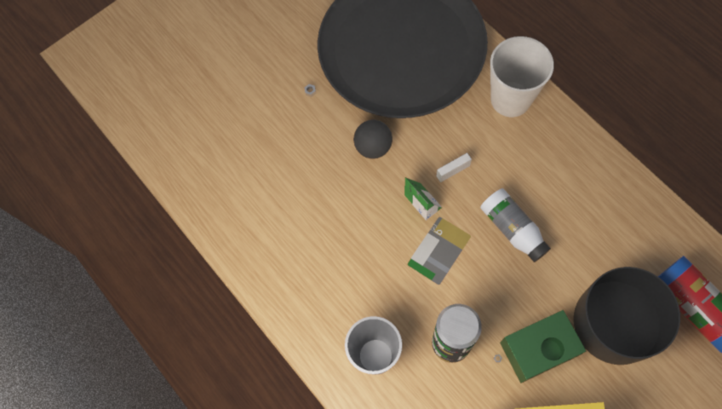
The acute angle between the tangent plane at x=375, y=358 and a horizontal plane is 0°.
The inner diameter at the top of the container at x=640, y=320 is 11.2 cm.
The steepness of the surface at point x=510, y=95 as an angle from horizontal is 83°.
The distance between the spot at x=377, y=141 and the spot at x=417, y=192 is 10.2 cm.
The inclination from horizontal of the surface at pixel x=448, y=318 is 0°.
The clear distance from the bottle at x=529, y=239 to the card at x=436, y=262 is 3.6 cm.
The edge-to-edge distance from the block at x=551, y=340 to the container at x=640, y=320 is 1.1 cm.
